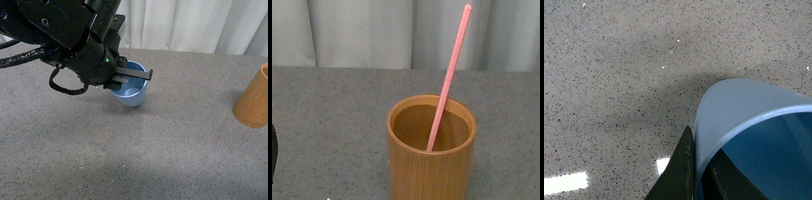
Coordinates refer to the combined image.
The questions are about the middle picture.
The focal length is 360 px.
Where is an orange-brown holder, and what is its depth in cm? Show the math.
Position in the image: (430, 180)
Edge pixels: (389, 168), (470, 168)
Apparent size = 470 - 389 = 81 px
Actual size ~ 7.5 cm
Distance from the camera = focal length * actual size / apparent size = 360 * 7.5 / 81 = 33.3 cm
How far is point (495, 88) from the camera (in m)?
0.597
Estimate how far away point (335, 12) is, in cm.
61.7
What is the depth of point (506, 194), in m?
0.416
